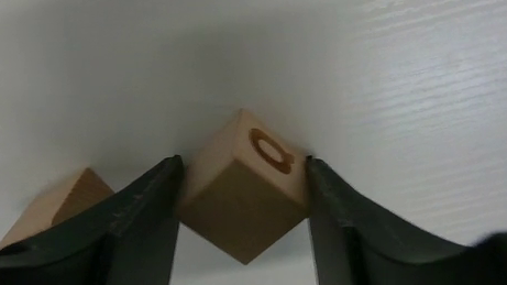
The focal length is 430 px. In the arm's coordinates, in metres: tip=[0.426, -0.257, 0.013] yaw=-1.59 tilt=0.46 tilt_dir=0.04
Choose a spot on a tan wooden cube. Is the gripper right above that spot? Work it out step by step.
Tan wooden cube: pixel (241, 207)
Spot straight below the gripper: (242, 166)
Gap right in the picture ≈ 0.002 m
Gap up in the picture ≈ 0.003 m
Picture right, in the arm's axes = (cos(yaw), sin(yaw)) = (cos(-1.59), sin(-1.59)) = (-0.019, -1.000)
Picture up, in the arm's axes = (-sin(yaw), cos(yaw)) = (1.000, -0.019)
Move = gap right × picture right + gap up × picture up = 0.002 × (-0.019, -1.000) + 0.003 × (1.000, -0.019) = (0.003, -0.002) m
Target = tip + move = (0.426, -0.257) + (0.003, -0.002) = (0.429, -0.259) m
Length of the move = √(0.003² + (-0.002)²) = 0.004 m
Lined up (within 0.02 m)? 0.004 < 0.02, so yes
